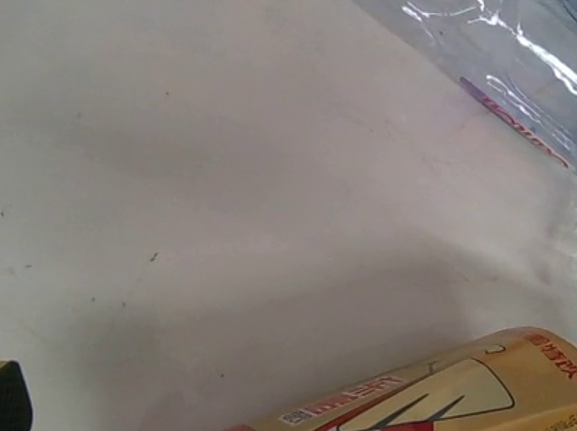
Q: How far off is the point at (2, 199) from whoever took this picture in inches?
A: 7.2
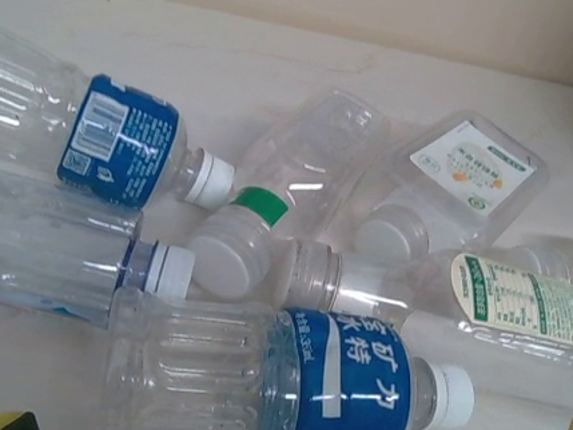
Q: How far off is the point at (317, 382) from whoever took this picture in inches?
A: 7.5
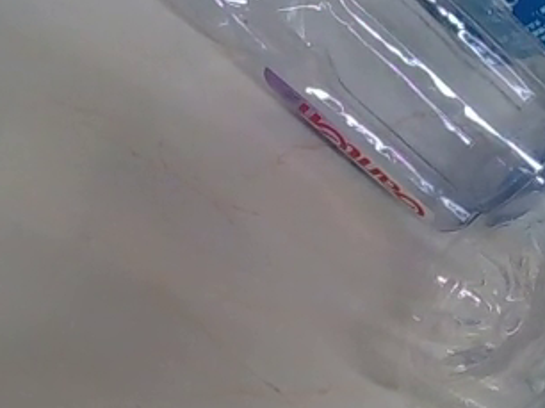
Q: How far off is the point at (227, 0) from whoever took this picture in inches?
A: 7.2
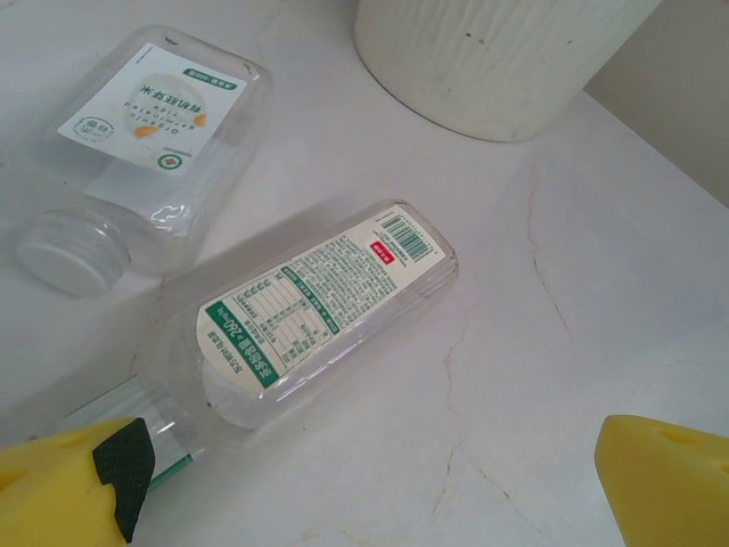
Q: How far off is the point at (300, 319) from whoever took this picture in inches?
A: 7.1
